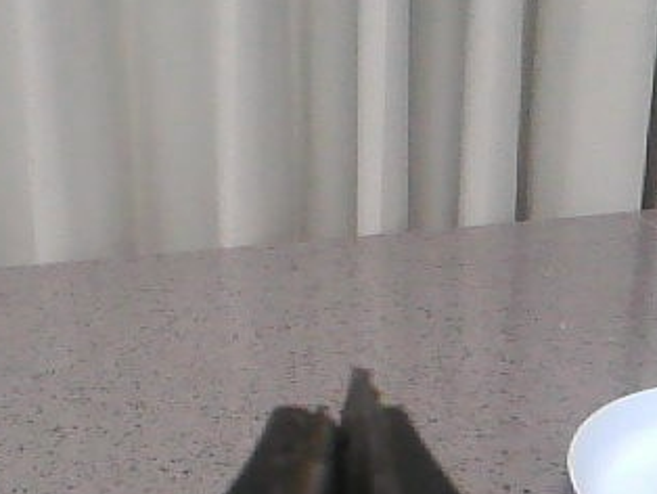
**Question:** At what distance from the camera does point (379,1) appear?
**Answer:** I'd estimate 0.741 m.

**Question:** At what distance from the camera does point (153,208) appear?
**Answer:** I'd estimate 0.772 m.

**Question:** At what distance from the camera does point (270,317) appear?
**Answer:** I'd estimate 0.648 m.

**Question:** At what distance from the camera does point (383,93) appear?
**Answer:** I'd estimate 0.762 m.

